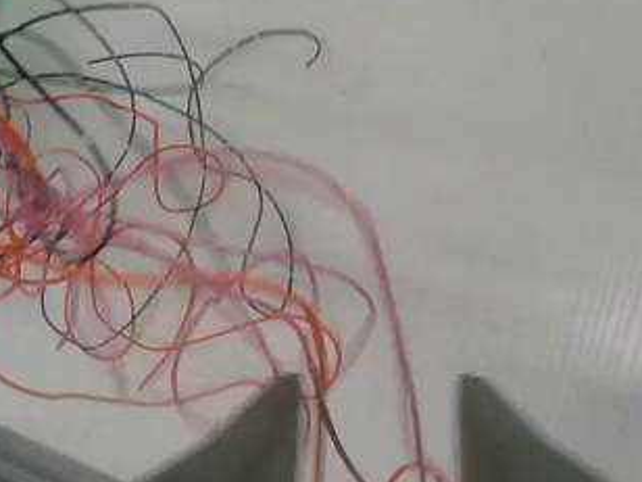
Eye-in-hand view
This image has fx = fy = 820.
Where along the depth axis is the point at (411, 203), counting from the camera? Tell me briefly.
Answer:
The point at (411, 203) is at a depth of 385 millimetres.
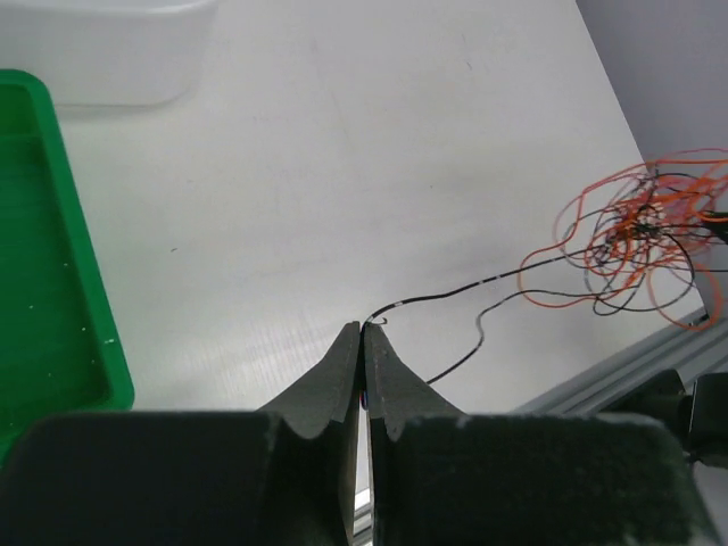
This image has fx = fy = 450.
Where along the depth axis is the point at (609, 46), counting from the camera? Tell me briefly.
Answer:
The point at (609, 46) is at a depth of 773 millimetres.
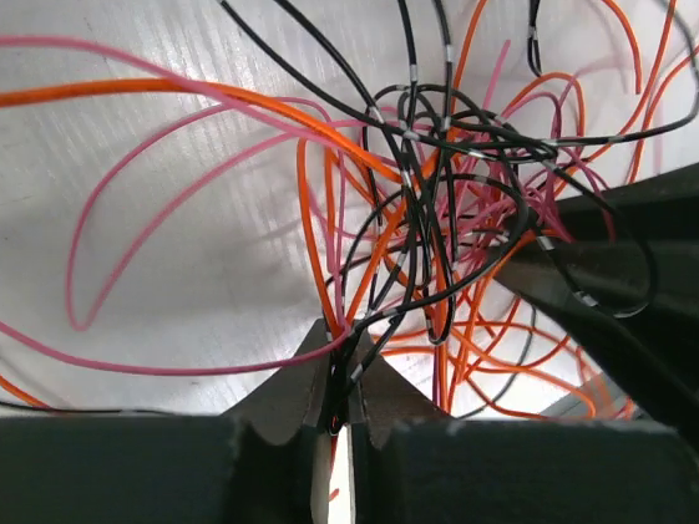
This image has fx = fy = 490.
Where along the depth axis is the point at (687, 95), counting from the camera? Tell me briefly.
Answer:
The point at (687, 95) is at a depth of 205 millimetres.
